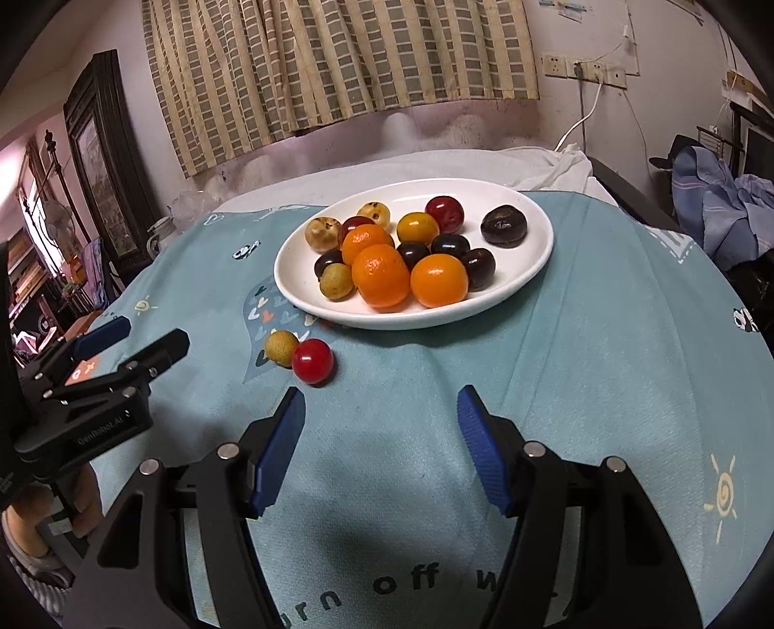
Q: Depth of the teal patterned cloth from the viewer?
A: 13.0 cm
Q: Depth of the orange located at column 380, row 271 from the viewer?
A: 19.8 cm
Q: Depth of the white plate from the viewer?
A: 29.6 cm
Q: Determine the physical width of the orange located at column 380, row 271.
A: 3.7 cm
